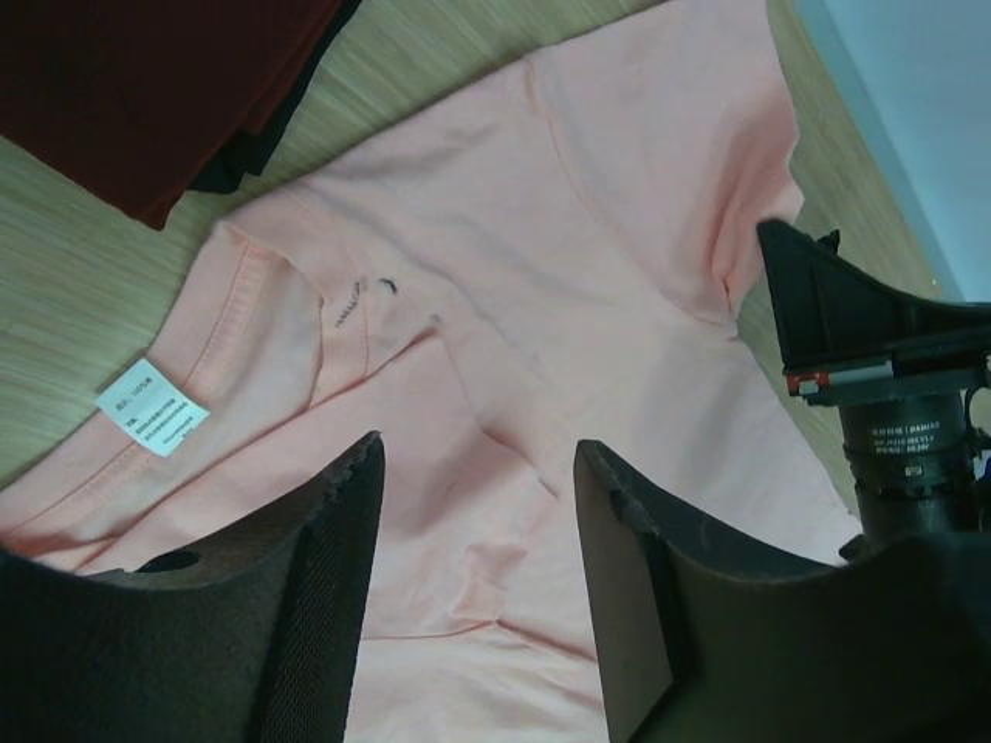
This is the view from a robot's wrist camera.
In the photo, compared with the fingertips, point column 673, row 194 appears higher.
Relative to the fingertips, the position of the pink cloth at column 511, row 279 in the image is higher.
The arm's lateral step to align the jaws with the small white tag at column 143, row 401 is 133 mm to the left.
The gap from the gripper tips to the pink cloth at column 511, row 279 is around 178 mm.
